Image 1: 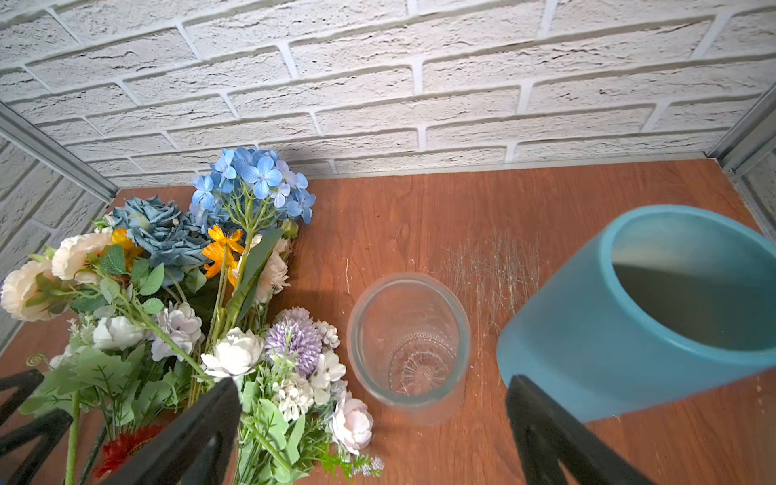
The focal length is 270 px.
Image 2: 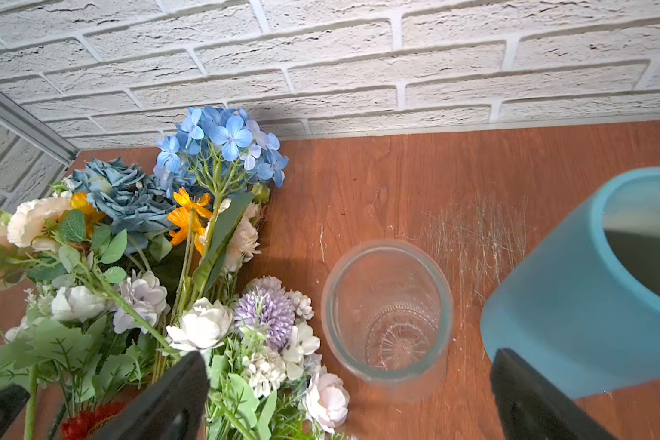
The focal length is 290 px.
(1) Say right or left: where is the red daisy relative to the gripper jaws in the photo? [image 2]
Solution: Left.
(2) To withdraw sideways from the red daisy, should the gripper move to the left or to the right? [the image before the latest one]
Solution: Right.
